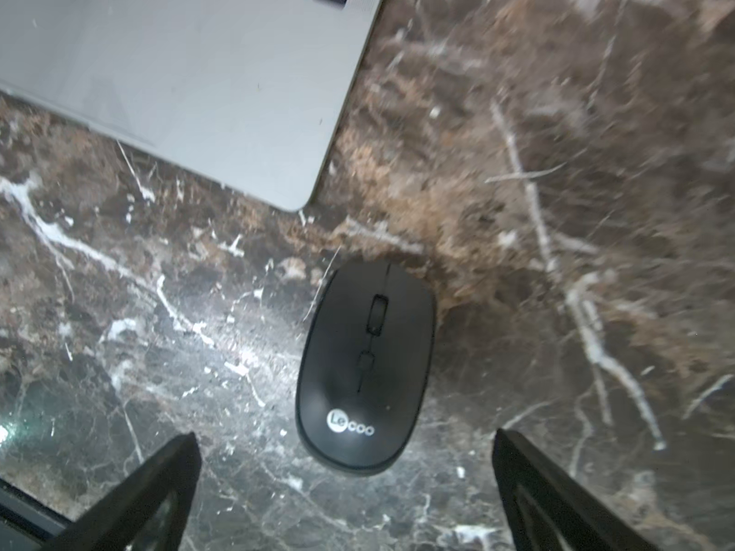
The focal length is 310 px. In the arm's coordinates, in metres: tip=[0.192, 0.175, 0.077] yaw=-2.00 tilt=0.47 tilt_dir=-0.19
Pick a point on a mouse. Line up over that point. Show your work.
Mouse: at (365, 368)
Going straight down, the gripper lands at: (359, 396)
Offset right in the image ≈ 0.002 m
Offset up in the image ≈ 0.012 m
Image right, in the arm's axes = (cos(yaw), sin(yaw)) = (cos(-2.00), sin(-2.00)) = (-0.416, -0.909)
Image up, in the arm's axes = (-sin(yaw), cos(yaw)) = (0.909, -0.416)
Move = offset right × image right + offset up × image up = 0.002 × (-0.416, -0.909) + 0.012 × (0.909, -0.416) = (0.010, -0.007) m
Target = tip + move = (0.192, 0.175) + (0.010, -0.007) = (0.202, 0.168) m
Distance to move = √(0.010² + (-0.007)²) = 0.012 m
Already lined up (within 0.02 m)? 0.012 < 0.02, so yes
